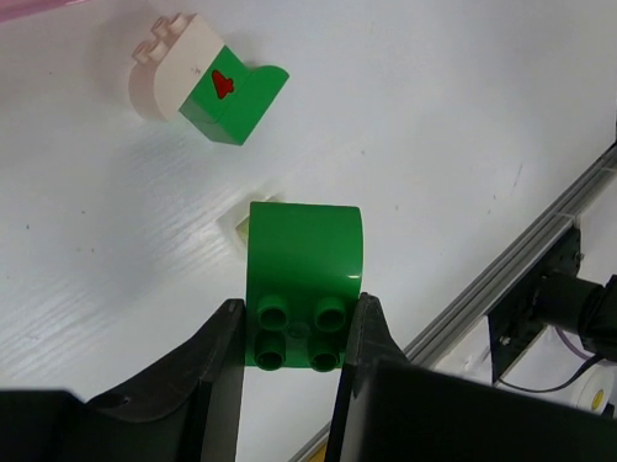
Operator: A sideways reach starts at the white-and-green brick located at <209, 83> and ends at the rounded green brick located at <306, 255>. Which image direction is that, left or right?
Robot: Right.
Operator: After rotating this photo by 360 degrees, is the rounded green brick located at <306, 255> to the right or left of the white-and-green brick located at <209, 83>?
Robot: Right.
